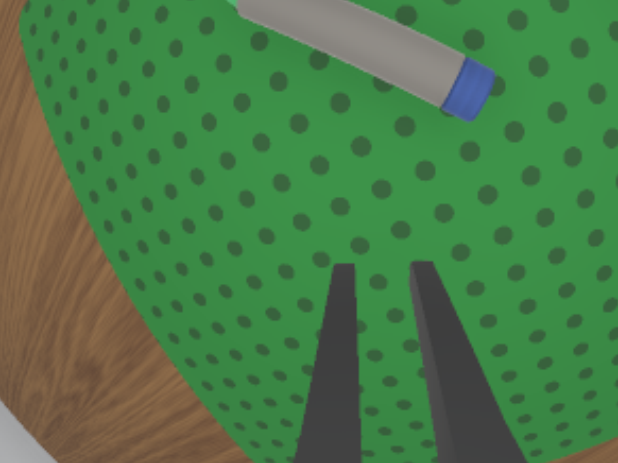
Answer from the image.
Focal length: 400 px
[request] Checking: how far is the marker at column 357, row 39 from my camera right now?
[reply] The depth is 0.10 meters.
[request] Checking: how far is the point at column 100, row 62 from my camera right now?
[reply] The depth is 0.16 meters.
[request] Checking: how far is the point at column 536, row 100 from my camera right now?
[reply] The depth is 0.11 meters.
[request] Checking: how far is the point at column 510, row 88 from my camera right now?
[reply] The depth is 0.11 meters.
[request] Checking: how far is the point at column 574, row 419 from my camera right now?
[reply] The depth is 0.16 meters.
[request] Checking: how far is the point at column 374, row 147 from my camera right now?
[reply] The depth is 0.13 meters.
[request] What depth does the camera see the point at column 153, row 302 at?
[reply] The camera is 0.20 meters from the point at column 153, row 302.
